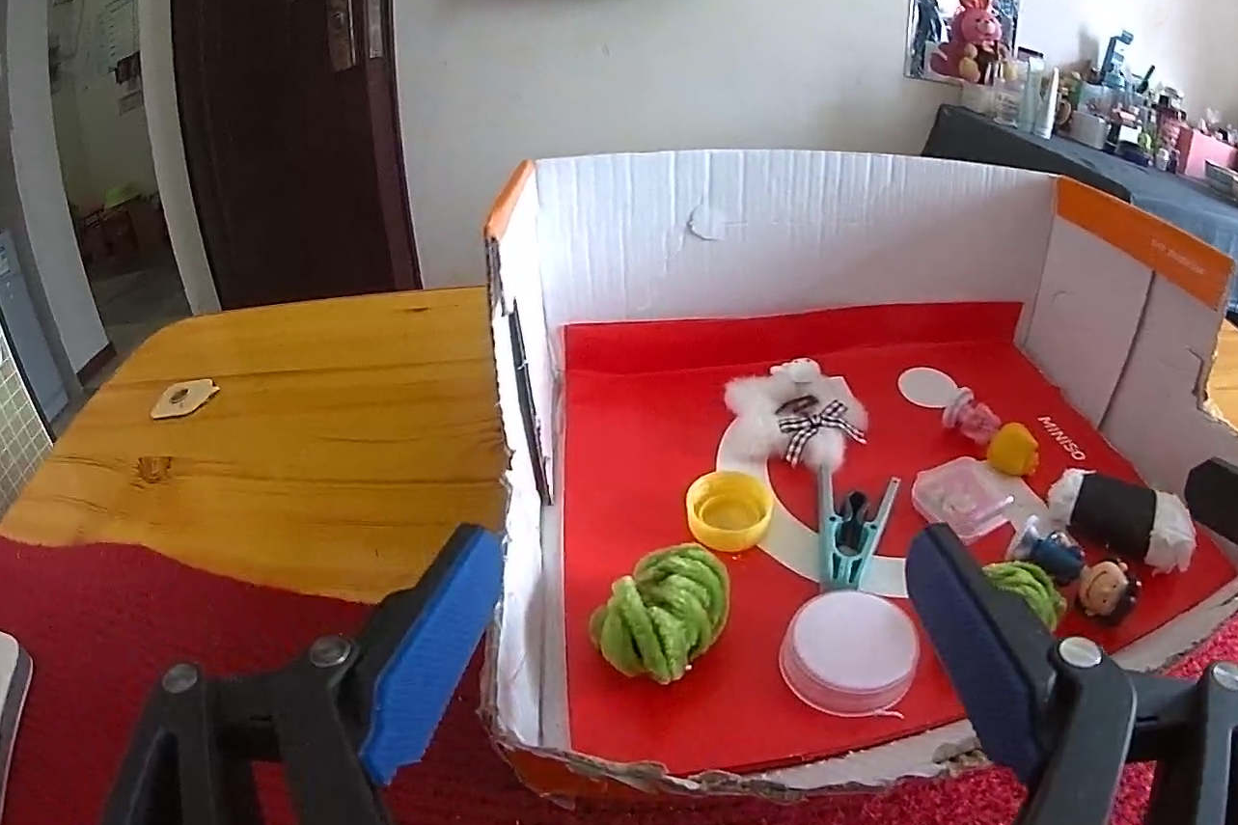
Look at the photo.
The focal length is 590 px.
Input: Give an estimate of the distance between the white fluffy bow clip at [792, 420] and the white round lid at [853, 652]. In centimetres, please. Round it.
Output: 11 cm.
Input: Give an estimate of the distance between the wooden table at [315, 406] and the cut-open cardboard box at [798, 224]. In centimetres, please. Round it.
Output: 27 cm.
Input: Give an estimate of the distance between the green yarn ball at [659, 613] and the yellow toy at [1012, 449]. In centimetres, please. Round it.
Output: 17 cm.
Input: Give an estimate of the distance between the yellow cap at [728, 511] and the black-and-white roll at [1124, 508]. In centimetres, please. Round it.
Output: 15 cm.
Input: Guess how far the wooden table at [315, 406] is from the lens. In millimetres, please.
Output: 269 mm.
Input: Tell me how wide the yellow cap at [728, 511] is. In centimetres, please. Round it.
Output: 3 cm.
